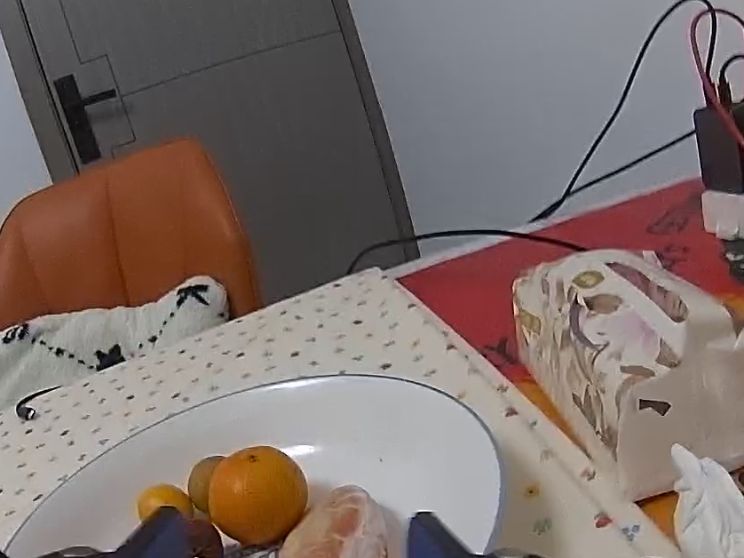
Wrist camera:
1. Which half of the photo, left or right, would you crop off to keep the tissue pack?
left
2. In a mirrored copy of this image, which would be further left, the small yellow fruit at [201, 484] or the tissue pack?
the tissue pack
